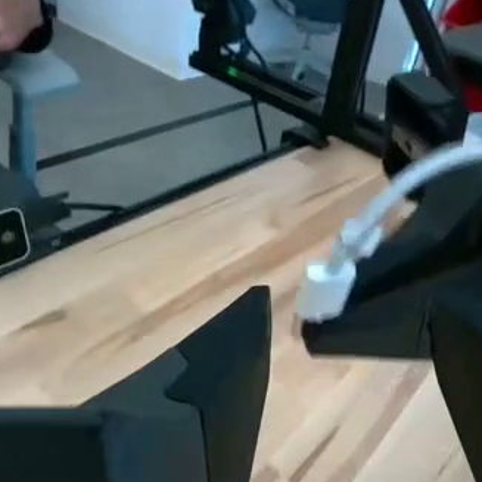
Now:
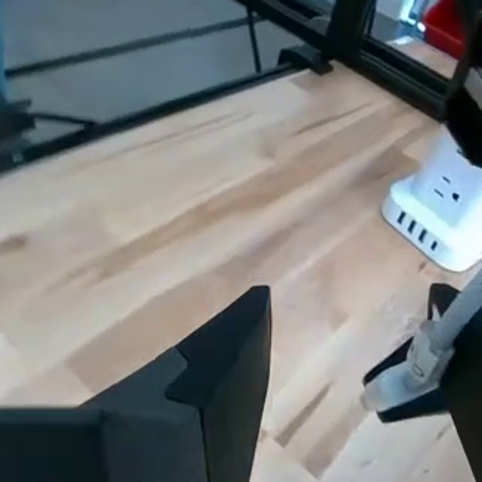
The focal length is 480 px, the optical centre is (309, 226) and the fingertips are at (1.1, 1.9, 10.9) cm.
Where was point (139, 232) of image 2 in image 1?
[161, 300]
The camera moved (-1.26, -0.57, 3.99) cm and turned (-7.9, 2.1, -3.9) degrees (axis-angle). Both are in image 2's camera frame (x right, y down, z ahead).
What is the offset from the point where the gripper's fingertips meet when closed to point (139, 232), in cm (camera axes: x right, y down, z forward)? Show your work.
In image 1: (161, 300)
Lens distortion: small
Corrected for the turn = (161, 300) rotated by (7.9, -2.1, 3.9) degrees = (141, 223)
Shift in y = 223 - 232 = -9 px, too small to triangulate
Depth ≈ 30.9 cm
Right of the camera = (x - centre x) × depth / focal length = (139 - 309) × 30.9 / 480 = -10.9 cm
Down from the camera = (y - centre y) × depth / focal length = (232 - 226) × 30.9 / 480 = 0.4 cm
Offset = (right, down, depth) - fingertips = (-10.9, 0.4, 30.9) - (1.1, 1.9, 10.9) = (-12.0, -1.5, 20.0) cm
Between the fingers? no
